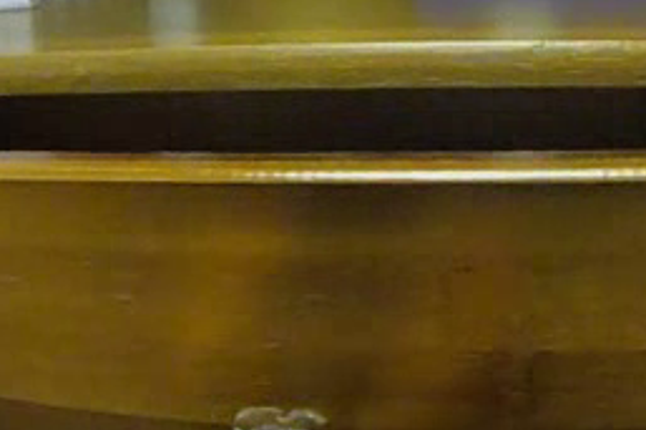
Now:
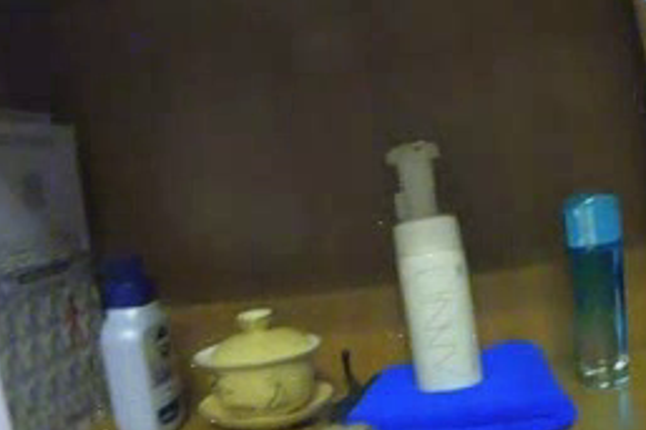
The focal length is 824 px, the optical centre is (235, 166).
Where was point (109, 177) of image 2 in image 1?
out of view
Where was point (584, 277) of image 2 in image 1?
out of view
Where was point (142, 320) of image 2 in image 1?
out of view
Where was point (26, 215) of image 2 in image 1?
out of view
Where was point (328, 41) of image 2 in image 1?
out of view
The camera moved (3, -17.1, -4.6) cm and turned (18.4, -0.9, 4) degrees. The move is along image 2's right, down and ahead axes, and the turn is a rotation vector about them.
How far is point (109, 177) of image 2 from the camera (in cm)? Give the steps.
Match in image 1: out of view, so can't triangulate
Depth by eye ≈ 66.6 cm
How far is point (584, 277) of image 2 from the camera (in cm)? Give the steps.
Match in image 1: out of view, so can't triangulate
Depth by eye ≈ 49.0 cm
